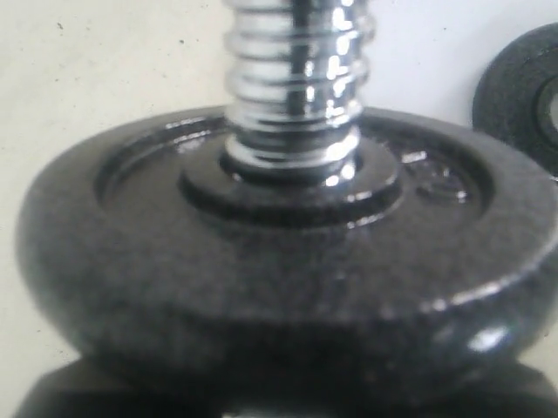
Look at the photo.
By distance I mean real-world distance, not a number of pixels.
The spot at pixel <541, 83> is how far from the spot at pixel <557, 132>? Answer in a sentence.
I get 27 mm.

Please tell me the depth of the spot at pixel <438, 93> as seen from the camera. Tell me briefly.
Around 235 mm.

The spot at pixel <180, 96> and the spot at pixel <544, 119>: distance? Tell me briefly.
Roughly 198 mm in a straight line.

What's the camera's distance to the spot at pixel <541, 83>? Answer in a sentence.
The spot at pixel <541, 83> sits about 220 mm away.

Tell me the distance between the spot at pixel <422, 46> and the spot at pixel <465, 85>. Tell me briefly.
Roughly 32 mm.

